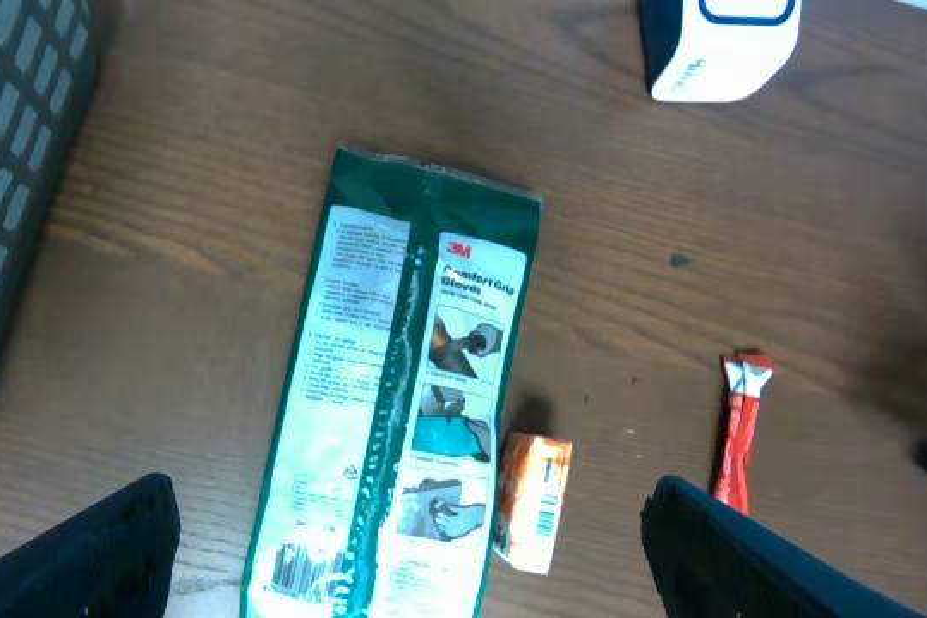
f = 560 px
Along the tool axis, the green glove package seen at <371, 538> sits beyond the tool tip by 152 mm.
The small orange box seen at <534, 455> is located 244 mm from the end effector's fingertips.
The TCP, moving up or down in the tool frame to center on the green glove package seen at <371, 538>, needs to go 179 mm down.
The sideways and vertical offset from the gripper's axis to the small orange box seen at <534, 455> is 74 mm right and 146 mm down.
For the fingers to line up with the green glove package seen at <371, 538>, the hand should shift 20 mm left.
